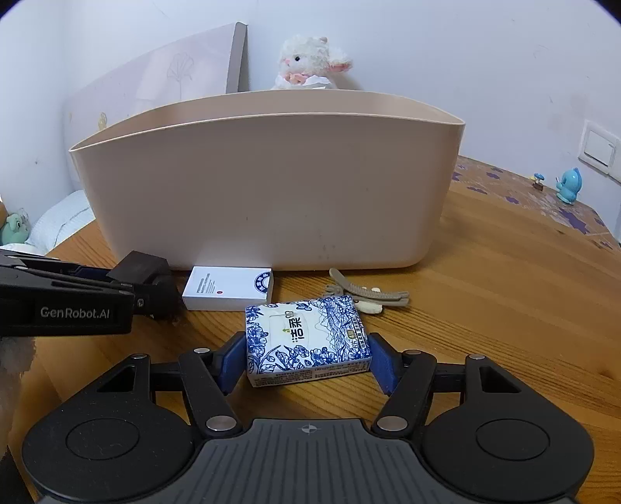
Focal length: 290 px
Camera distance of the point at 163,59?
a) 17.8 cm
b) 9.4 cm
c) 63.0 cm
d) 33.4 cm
c) 63.0 cm
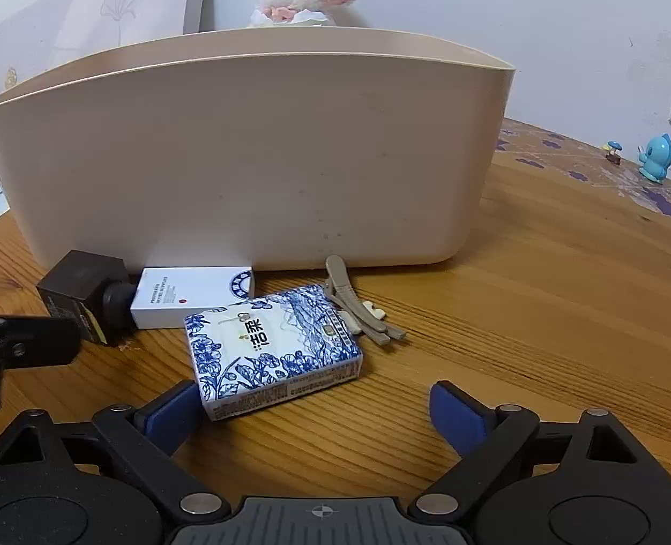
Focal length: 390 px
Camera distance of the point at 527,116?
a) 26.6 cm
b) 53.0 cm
b) 53.0 cm
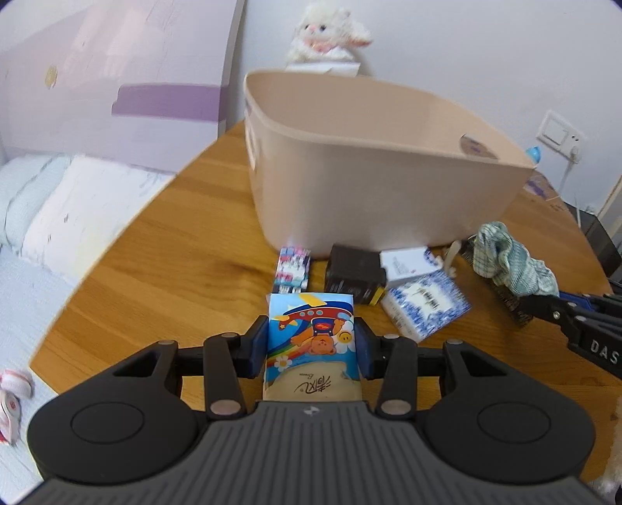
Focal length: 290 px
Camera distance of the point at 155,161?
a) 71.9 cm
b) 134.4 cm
a) 71.9 cm
